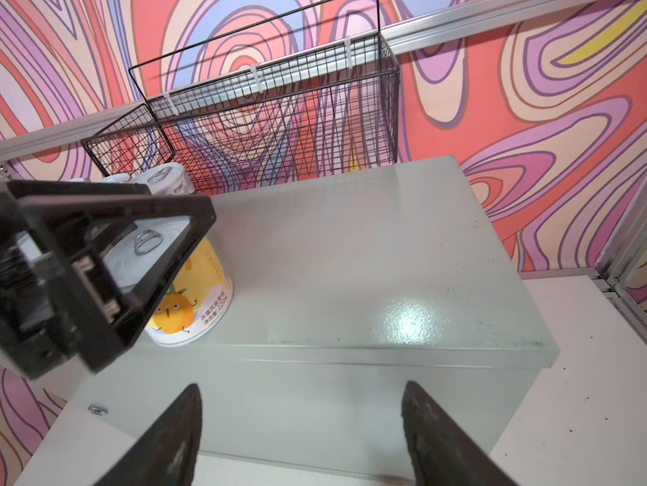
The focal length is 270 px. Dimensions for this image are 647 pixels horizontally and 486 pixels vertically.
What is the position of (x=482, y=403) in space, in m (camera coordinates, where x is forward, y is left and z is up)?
(0.202, -0.110, -0.105)

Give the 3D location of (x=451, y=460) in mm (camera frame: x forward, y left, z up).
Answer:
(68, -30, -48)

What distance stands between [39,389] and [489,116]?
1053 mm

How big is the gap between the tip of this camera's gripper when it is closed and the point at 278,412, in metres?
0.202

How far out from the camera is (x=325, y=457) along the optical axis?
0.357m

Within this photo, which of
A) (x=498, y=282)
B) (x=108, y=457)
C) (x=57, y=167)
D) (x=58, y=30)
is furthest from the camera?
(x=57, y=167)

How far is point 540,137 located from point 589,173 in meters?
0.111

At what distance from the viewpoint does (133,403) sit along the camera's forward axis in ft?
1.021

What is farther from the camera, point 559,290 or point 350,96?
point 559,290

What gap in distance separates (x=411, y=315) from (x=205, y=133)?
0.477m

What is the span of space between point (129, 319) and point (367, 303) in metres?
0.141

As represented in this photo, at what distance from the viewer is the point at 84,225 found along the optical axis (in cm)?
9.7

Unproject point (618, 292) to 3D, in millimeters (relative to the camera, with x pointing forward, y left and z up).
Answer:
(573, -552, -87)

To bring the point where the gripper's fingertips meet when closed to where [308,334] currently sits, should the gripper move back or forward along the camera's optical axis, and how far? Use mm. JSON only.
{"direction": "forward", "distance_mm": 90}

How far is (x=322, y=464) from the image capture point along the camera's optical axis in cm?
38.7

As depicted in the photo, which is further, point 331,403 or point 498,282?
point 331,403

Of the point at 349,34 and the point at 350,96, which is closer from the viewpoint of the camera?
the point at 349,34

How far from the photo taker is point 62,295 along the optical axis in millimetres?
91

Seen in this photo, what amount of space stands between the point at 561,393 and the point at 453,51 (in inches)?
19.49

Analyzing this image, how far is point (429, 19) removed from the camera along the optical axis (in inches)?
13.75

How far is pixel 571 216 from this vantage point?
0.547 meters

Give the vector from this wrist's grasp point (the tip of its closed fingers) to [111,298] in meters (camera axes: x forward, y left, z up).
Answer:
(0.015, 0.082, 0.028)

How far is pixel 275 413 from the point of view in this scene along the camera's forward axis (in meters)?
0.267

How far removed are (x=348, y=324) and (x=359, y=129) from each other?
0.374 meters

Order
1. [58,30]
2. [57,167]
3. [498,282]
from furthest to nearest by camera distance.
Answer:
1. [57,167]
2. [58,30]
3. [498,282]

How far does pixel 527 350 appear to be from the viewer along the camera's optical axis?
156 millimetres

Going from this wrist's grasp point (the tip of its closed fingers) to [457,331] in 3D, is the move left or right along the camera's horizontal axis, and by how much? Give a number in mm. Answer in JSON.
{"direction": "right", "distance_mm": 88}
